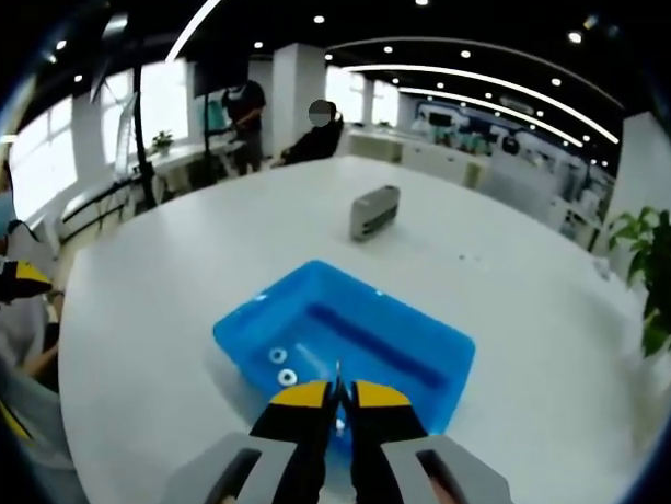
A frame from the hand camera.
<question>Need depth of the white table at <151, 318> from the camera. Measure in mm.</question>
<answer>around 206 millimeters</answer>
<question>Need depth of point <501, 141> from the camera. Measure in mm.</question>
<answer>around 3415 millimeters</answer>
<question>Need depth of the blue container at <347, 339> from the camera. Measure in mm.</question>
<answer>around 211 millimeters</answer>
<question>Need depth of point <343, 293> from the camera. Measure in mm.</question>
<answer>around 216 millimeters</answer>
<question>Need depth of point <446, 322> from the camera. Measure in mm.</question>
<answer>around 232 millimeters</answer>
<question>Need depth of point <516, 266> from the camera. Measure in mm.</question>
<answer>around 338 millimeters</answer>
